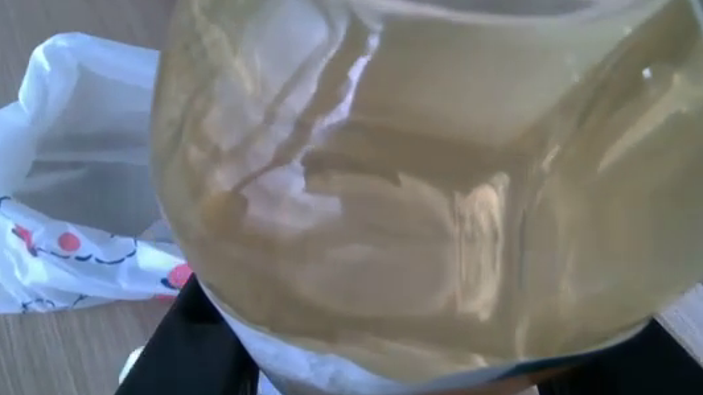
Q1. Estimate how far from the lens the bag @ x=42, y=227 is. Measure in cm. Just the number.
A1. 28.2

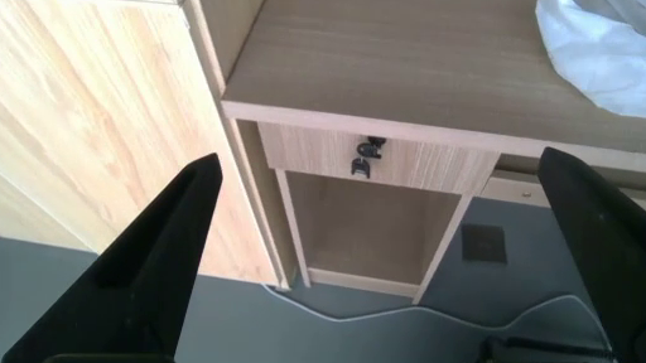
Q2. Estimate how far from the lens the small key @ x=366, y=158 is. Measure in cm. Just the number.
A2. 51.9

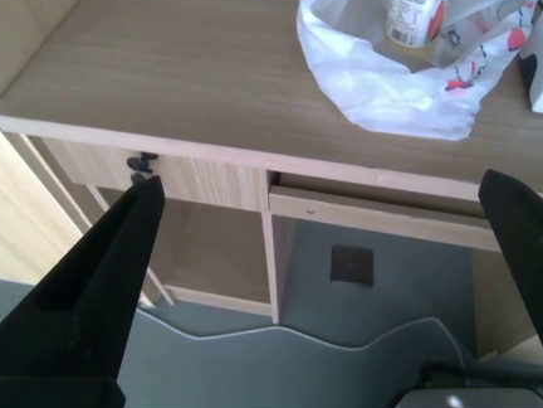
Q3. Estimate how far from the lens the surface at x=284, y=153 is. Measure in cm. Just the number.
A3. 44.1

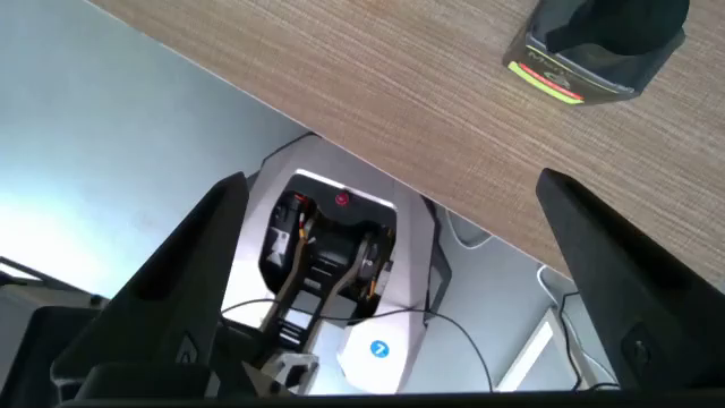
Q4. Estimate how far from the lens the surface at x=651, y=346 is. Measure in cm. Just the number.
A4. 7.4

